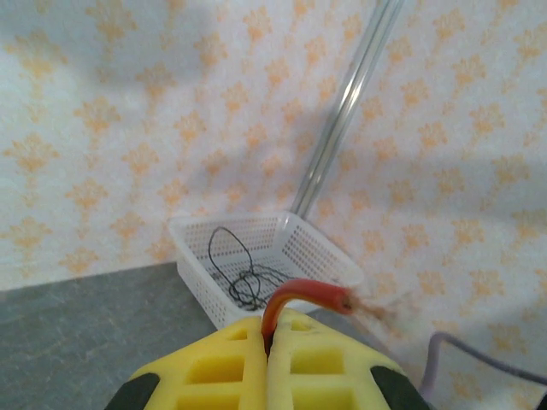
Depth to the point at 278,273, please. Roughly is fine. About 77 cm.
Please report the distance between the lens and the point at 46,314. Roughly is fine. About 48 cm.
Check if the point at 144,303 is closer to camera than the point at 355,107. Yep.
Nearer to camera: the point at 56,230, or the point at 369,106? The point at 56,230.
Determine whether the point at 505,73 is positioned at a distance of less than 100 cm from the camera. Yep.
